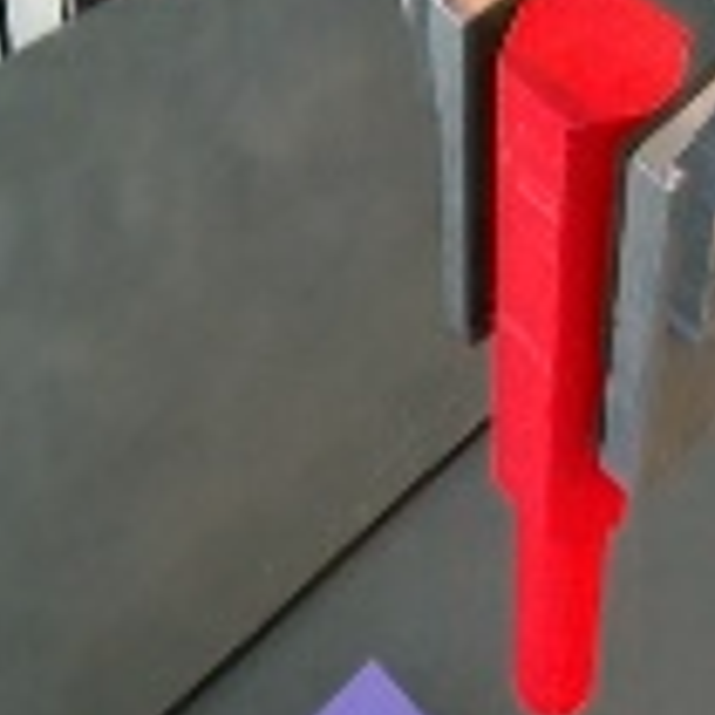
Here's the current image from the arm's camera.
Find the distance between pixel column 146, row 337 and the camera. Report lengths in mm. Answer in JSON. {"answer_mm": 474}
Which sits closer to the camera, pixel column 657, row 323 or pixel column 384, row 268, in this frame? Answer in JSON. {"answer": "pixel column 657, row 323"}
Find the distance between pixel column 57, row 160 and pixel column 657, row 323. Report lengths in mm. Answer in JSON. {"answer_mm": 383}
